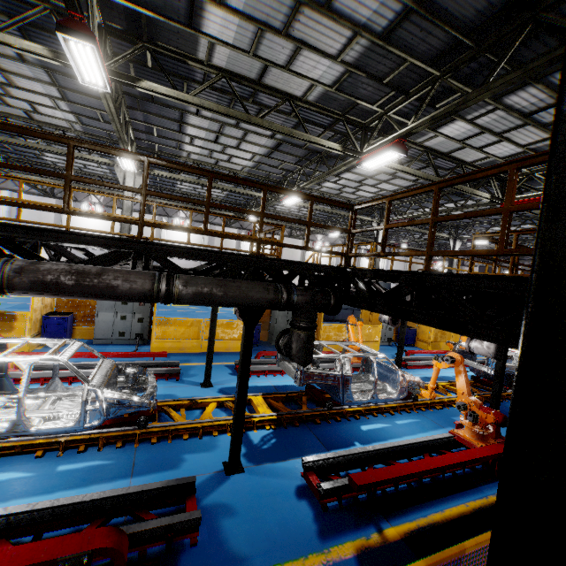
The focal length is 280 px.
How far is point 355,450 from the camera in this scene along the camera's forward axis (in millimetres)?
5953

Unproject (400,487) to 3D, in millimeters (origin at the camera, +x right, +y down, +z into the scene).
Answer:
(2300, 4018, 5555)

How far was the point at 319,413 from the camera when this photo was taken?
7727mm

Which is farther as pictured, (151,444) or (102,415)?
(151,444)

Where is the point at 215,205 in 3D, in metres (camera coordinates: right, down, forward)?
(-1.18, -1.35, 4.95)

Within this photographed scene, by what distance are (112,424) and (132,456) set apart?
34.6 inches

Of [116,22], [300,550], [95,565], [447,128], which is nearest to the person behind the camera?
[95,565]

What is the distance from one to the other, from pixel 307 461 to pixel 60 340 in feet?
19.7

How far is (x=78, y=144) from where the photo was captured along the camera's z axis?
4.14 metres

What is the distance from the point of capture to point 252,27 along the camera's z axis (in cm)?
621

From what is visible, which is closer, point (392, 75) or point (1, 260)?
point (1, 260)

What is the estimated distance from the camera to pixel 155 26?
6.48 metres

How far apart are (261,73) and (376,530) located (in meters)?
10.2

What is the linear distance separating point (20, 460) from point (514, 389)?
24.6ft

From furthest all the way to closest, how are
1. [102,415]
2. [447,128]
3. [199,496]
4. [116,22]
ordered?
[447,128] → [116,22] → [102,415] → [199,496]

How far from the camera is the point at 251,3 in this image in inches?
223

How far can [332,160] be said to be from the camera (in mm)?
12789

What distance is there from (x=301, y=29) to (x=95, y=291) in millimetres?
6710

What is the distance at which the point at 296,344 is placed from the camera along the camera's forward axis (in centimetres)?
526

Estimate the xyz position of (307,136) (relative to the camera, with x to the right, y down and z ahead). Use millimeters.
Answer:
(745, -4485, 8672)

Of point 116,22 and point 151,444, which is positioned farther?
point 116,22

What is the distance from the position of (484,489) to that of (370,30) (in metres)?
9.78

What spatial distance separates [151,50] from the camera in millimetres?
6902
